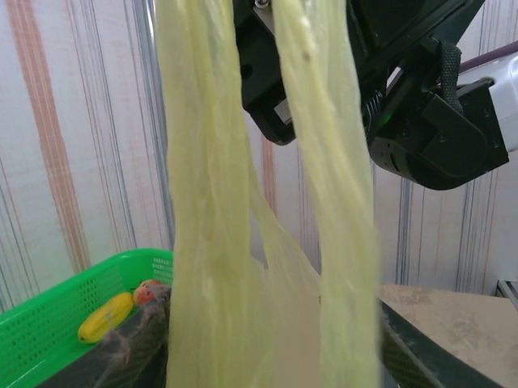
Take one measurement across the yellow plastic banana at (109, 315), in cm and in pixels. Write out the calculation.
Real span ~ 11.3 cm
Edge pixels: (79, 339), (133, 296)
Apparent span = sqrt((133 - 79)**2 + (339 - 296)**2) = 69 px
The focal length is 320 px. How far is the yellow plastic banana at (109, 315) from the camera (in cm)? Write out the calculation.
Depth = focal length * real span / apparent span = 320 * 11.3 / 69 = 52.4 cm
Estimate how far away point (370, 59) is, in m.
0.111
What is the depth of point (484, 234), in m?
0.616
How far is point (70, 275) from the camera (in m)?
0.576
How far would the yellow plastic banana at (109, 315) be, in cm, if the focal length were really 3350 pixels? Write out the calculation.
Depth = focal length * real span / apparent span = 3350 * 11.3 / 69 = 548.6 cm
